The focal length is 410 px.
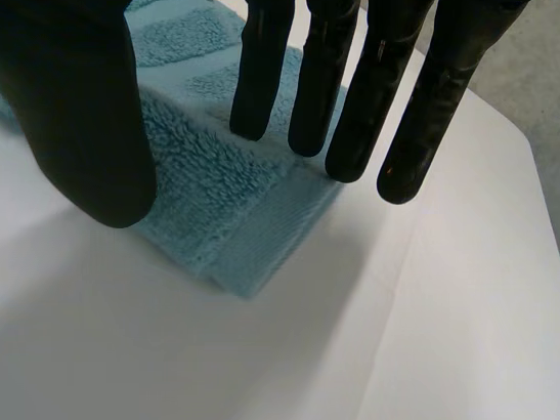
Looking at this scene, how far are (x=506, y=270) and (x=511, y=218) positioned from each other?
0.084m

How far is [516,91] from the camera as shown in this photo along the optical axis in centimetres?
59.7

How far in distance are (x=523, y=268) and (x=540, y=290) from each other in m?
0.017

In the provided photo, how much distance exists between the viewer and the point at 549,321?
0.830 feet

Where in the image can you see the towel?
(241, 225)

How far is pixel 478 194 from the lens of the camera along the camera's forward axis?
324 mm

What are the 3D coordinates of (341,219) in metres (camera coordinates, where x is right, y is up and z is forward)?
(0.030, -0.005, 0.200)

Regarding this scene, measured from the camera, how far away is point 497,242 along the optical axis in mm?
285

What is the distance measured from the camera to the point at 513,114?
61.1cm

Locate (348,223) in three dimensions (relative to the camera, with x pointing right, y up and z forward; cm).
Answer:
(3.4, -0.7, 20.1)

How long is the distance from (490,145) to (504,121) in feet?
0.563

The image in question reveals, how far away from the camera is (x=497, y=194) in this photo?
351 millimetres

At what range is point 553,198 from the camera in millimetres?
642

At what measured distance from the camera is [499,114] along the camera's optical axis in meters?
0.602
